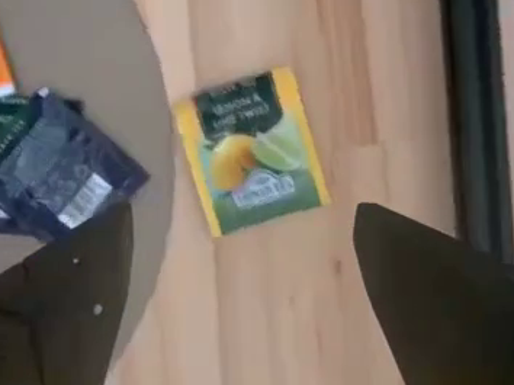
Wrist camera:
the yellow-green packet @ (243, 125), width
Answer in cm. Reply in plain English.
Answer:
The real width of the yellow-green packet @ (243, 125) is roughly 6.4 centimeters.
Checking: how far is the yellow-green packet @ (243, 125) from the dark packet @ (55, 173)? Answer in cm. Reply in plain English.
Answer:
The estimated distance from the dark packet @ (55, 173) to the yellow-green packet @ (243, 125) is 10.2 centimeters.
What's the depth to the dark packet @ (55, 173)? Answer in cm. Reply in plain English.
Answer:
Relative to the camera, the dark packet @ (55, 173) sits at a depth of 24.7 centimeters.
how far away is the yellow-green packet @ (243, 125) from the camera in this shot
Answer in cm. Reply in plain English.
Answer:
Relative to the camera, the yellow-green packet @ (243, 125) sits at a depth of 24.7 centimeters.
